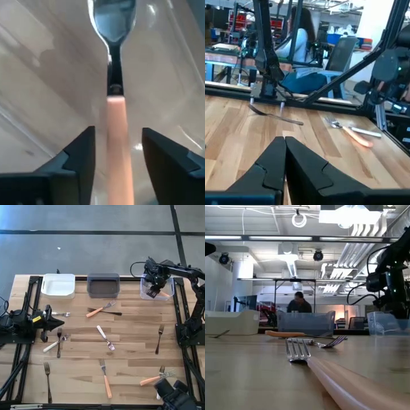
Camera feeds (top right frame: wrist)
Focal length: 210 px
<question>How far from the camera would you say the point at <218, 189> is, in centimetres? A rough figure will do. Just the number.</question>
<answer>31</answer>
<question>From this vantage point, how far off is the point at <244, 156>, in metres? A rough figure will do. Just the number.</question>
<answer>0.42</answer>
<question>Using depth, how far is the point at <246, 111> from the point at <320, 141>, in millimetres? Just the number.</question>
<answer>245</answer>
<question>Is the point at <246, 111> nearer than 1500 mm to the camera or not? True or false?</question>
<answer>True</answer>
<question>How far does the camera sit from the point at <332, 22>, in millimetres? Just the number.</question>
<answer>4350</answer>
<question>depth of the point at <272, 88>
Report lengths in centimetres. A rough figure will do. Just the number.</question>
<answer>74</answer>
